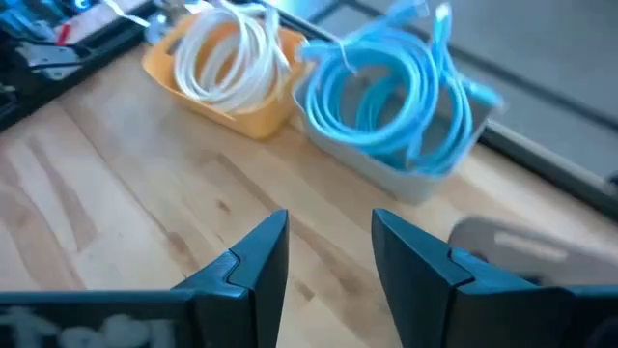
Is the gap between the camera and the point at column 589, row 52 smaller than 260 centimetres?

Yes

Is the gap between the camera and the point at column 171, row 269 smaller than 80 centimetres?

Yes

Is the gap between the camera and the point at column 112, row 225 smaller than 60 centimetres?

Yes

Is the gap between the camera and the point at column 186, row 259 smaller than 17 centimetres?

No

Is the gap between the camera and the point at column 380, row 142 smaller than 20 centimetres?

No

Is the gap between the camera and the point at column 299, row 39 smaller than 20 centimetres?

No

